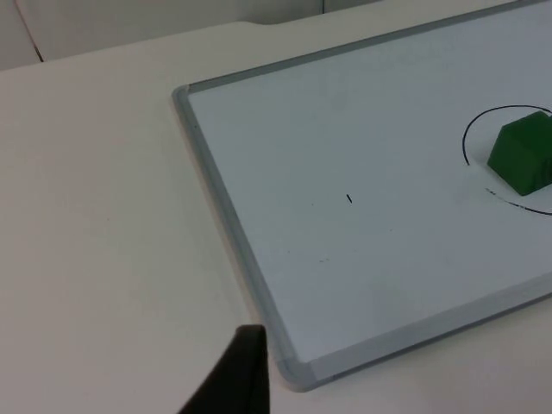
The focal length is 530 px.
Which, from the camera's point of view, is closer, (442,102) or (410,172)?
(410,172)

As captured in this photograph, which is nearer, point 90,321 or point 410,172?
point 90,321

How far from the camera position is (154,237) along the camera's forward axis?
0.488m

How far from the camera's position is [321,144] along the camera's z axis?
1.826 ft

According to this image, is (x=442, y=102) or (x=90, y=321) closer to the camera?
(x=90, y=321)

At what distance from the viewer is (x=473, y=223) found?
0.481 meters

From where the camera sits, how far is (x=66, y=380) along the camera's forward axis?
40.1 cm

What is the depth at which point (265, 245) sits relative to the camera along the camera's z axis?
47.4 cm

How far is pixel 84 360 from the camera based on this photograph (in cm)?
41.1

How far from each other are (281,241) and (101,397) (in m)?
0.191

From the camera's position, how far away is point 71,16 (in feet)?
2.156

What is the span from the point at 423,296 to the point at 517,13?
1.559 feet

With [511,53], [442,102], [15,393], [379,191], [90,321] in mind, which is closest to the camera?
[15,393]

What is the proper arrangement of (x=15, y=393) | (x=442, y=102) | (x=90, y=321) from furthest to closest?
(x=442, y=102) → (x=90, y=321) → (x=15, y=393)

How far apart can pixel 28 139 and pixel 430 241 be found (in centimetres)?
43.8

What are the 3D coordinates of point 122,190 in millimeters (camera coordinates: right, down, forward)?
(-156, -26, 529)

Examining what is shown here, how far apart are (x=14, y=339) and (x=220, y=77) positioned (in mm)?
367

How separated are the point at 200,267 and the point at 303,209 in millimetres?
112

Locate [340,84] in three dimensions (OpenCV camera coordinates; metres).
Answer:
(0.071, -0.155, 0.623)

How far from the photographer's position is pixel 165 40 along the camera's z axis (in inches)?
27.81

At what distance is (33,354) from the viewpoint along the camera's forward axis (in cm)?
41.6

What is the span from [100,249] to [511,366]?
354 millimetres

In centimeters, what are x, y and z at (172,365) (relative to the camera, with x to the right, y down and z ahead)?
(-8.1, 11.4, 40.6)
